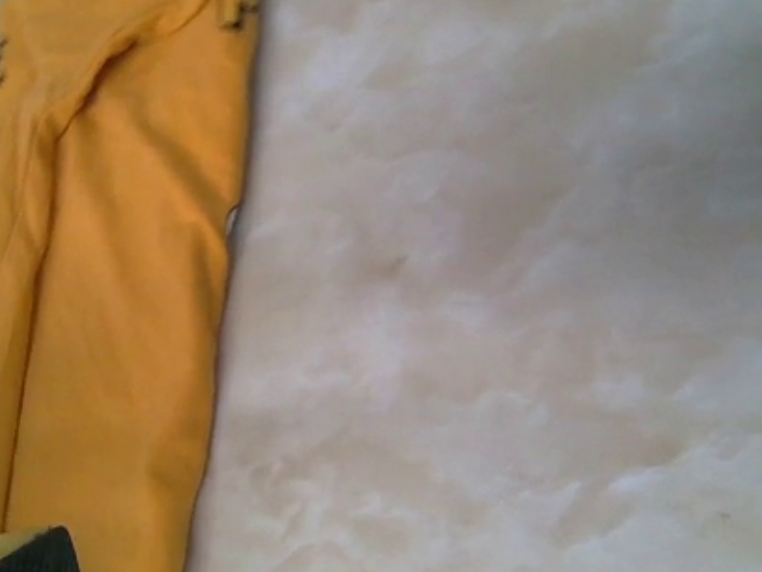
Seen from the wrist camera, the orange cloth @ (58, 410) is offset from the fingertips by 15.6 cm to the left.
In the gripper's forward direction, the gap from the tips to the orange cloth @ (58, 410) measures 18.2 cm.
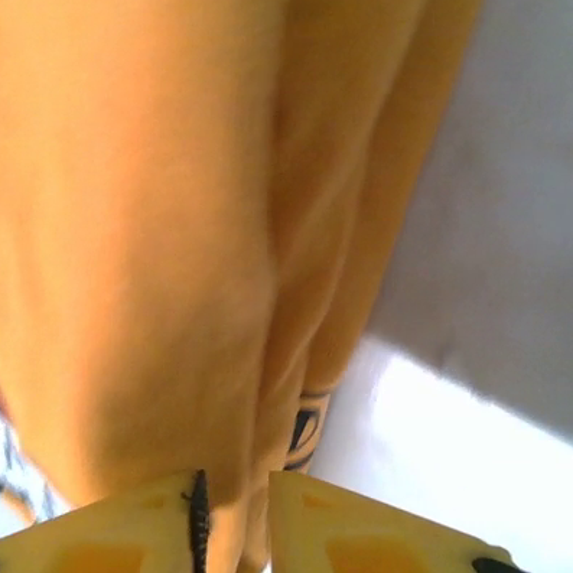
Seen from the wrist camera, the orange cloth @ (147, 145) is offset from the fingertips by 1.3 cm to the left.
In the gripper's forward direction, the gap from the tips to the orange cloth @ (147, 145) measures 1.4 cm.
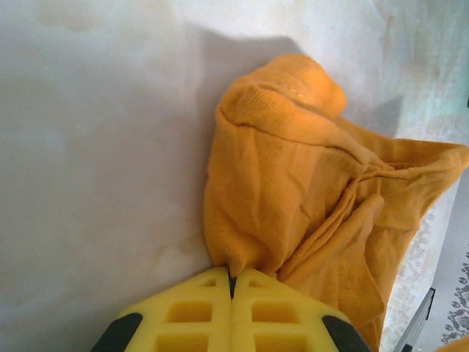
Seen from the wrist camera, the orange cloth @ (318, 201) is offset from the fingertips by 3.4 cm to the right.
In the gripper's forward direction, the gap from the tips to the orange cloth @ (318, 201) measures 3.0 cm.
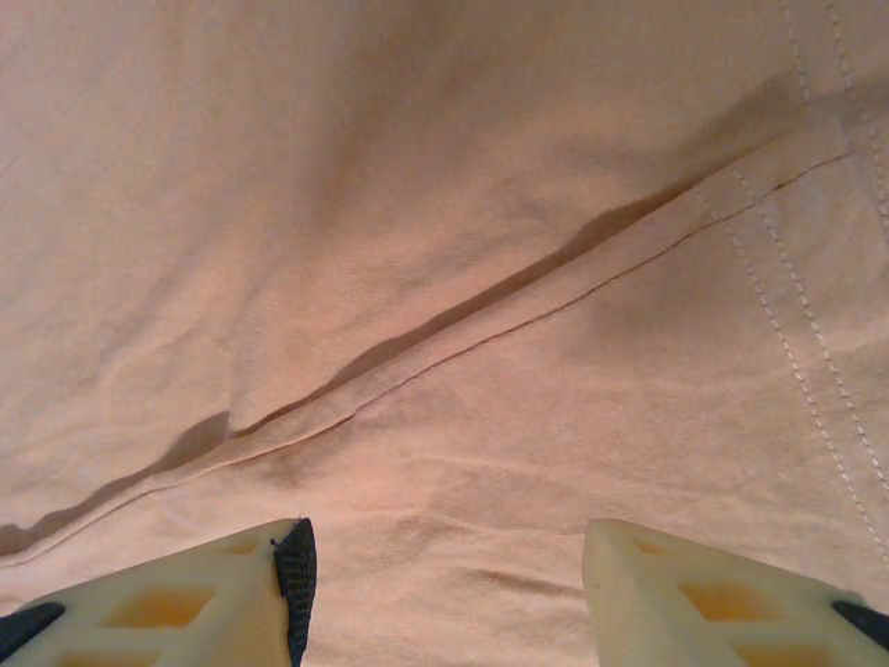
In the gripper's forward direction, the gap from the tips to the cloth @ (446, 281) measures 5.6 cm.
